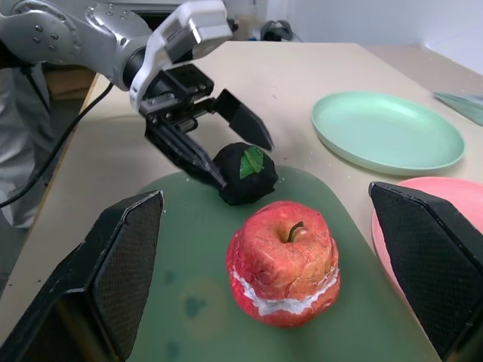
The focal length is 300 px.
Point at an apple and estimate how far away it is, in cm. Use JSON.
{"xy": [282, 256], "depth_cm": 17.1}
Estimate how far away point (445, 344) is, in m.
0.067
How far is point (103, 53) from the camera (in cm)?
24.5
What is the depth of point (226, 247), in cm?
25.2
